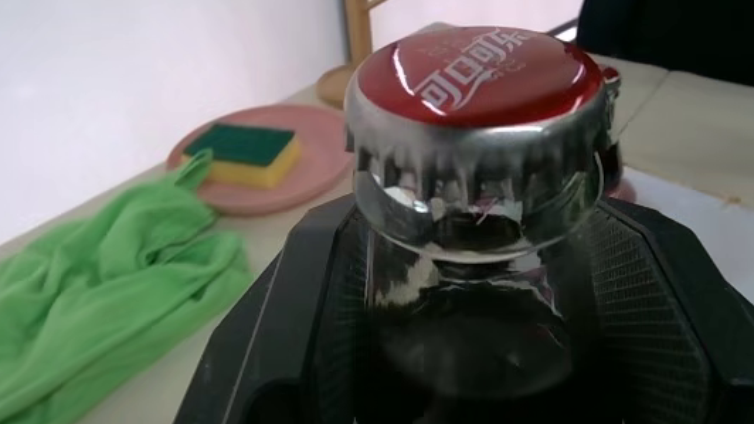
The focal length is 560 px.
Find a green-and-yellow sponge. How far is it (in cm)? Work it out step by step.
Position in the image: (251, 156)
Edges: (184, 150), (296, 161)
Size in the image = sqrt((296 - 184)^2 + (161 - 150)^2) = 113 px
True size ≈ 11.3 cm
Distance from the camera = focal length * true size / size in the image = 560 * 11.3 / 113 = 56.0 cm
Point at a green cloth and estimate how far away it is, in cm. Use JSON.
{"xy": [85, 308], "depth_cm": 38.9}
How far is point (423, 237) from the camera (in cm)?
6.8
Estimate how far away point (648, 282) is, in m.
0.069
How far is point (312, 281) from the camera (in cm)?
6.7
